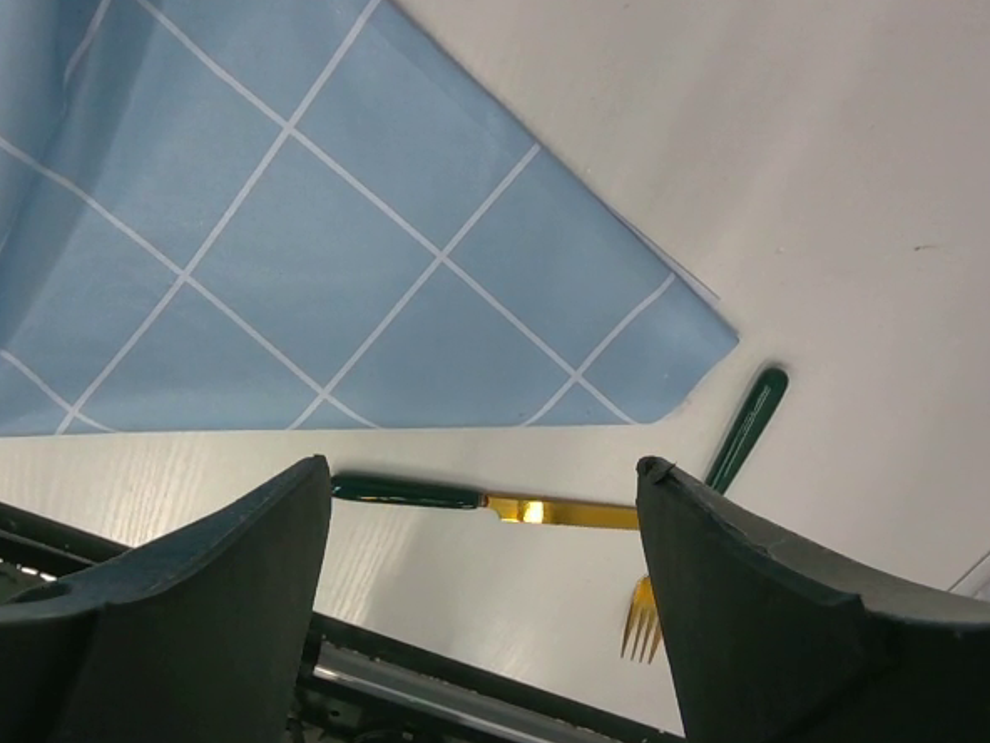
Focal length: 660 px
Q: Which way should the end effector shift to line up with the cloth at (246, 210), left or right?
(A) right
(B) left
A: B
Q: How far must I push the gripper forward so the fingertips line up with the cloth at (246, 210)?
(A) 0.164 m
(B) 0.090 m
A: A
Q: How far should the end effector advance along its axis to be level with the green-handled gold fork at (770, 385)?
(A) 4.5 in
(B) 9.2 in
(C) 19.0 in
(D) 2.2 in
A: A
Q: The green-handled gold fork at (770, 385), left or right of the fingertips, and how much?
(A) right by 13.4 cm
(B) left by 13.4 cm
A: A
